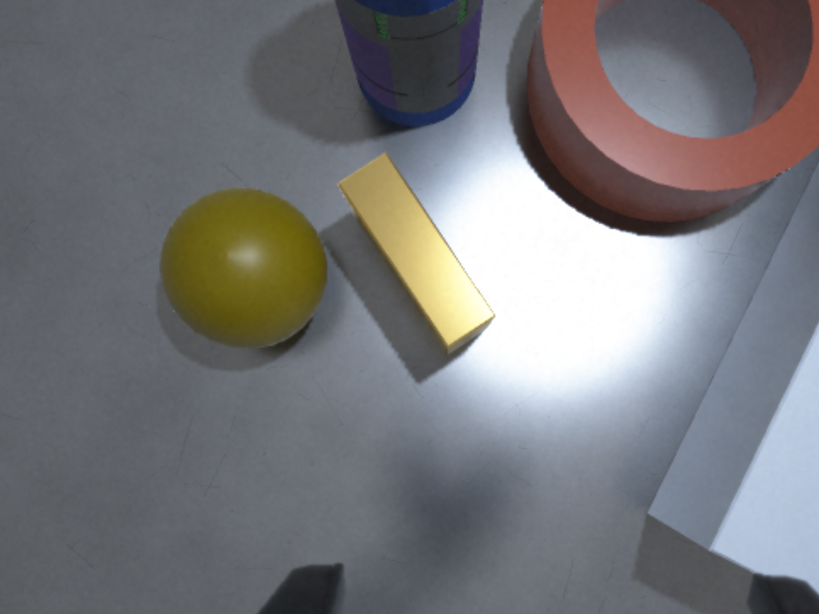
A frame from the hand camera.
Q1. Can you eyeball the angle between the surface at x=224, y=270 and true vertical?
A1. 81 degrees

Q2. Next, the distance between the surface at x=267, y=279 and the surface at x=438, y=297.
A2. 5.6 cm

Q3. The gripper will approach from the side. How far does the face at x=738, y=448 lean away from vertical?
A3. 0 degrees

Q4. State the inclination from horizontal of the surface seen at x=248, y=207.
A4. 41 degrees

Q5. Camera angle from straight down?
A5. 7 degrees

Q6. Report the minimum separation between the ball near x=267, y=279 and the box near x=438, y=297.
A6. 1.5 cm

